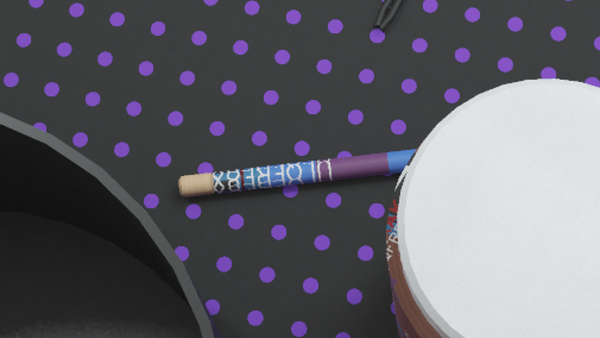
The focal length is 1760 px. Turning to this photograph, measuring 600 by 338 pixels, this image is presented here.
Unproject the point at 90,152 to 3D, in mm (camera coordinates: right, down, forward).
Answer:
(-71, -5, 601)

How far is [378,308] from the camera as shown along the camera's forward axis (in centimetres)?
57.9

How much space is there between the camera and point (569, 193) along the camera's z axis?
1.512ft

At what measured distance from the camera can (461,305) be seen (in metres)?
0.455

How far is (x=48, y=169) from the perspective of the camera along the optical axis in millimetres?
516

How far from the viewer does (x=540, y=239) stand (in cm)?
45.8

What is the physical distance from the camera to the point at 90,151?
1.973 ft

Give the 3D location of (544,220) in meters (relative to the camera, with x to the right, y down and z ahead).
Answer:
(0.064, 0.013, 0.459)

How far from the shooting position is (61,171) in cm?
51.1

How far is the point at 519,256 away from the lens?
0.457m

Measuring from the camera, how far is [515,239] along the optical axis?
1.505 ft

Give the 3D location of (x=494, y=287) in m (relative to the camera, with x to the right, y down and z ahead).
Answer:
(0.050, 0.031, 0.456)
